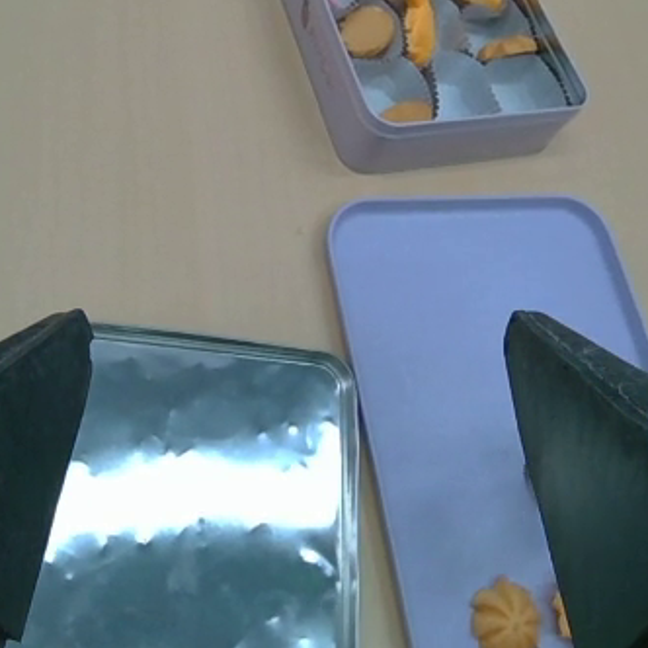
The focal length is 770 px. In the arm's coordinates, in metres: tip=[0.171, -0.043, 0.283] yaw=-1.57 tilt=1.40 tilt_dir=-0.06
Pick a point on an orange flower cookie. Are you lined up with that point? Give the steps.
Orange flower cookie: at (502, 621)
Where the gripper would land if lowered vertically: (155, 526)
Error right in the image: about 0.185 m
Error up in the image: about -0.044 m
Image right, in the arm's axes = (cos(yaw), sin(yaw)) = (cos(-1.57), sin(-1.57)) = (0.001, -1.000)
Image up, in the arm's axes = (-sin(yaw), cos(yaw)) = (1.000, 0.001)
Move = error right * image right + error up * image up = 0.185 * (0.001, -1.000) + (-0.044) * (1.000, 0.001) = (-0.044, -0.185) m
Target = tip + move = (0.171, -0.043) + (-0.044, -0.185) = (0.127, -0.228) m
Distance to move = sqrt((-0.044)^2 + (-0.185)^2) = 0.190 m
Lined up (within 0.02 m)? 0.190 >= 0.02, so no
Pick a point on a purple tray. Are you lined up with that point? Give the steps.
Purple tray: at (432, 270)
Where the gripper would land if lowered vertically: (155, 526)
Error right in the image: about 0.164 m
Error up in the image: about 0.165 m
Image right, in the arm's axes = (cos(yaw), sin(yaw)) = (cos(-1.57), sin(-1.57)) = (0.001, -1.000)
Image up, in the arm's axes = (-sin(yaw), cos(yaw)) = (1.000, 0.001)
Move = error right * image right + error up * image up = 0.164 * (0.001, -1.000) + 0.165 * (1.000, 0.001) = (0.165, -0.164) m
Target = tip + move = (0.171, -0.043) + (0.165, -0.164) = (0.336, -0.207) m
Distance to move = sqrt(0.165^2 + (-0.164)^2) = 0.233 m
Lined up (within 0.02 m)? 0.233 >= 0.02, so no
